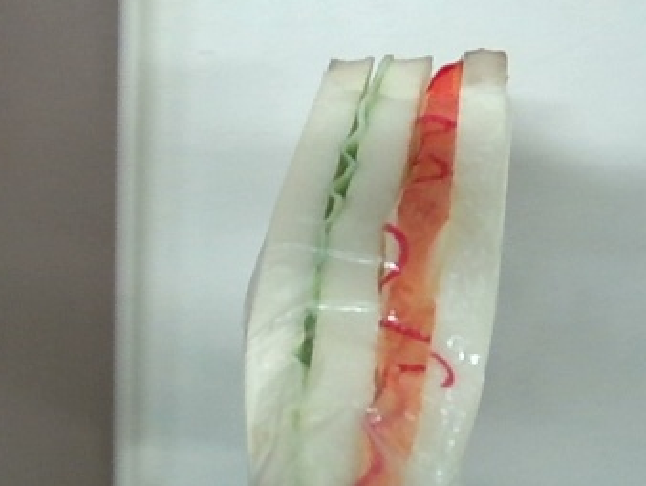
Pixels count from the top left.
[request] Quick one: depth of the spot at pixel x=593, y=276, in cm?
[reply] That's 27.9 cm.
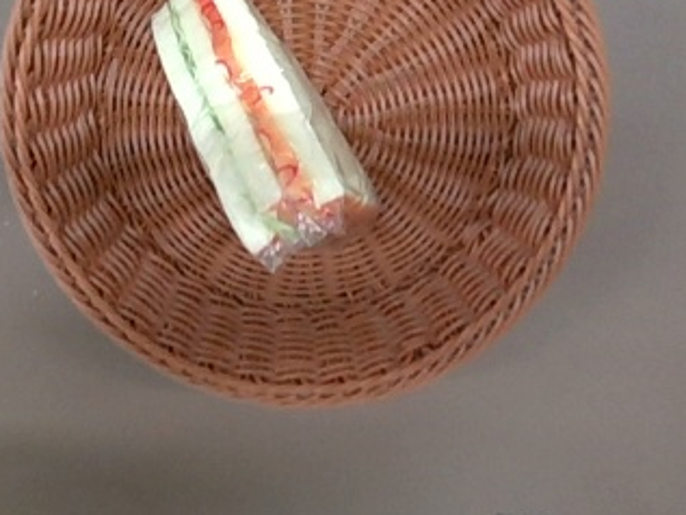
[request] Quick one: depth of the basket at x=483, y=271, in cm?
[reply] That's 45.1 cm.
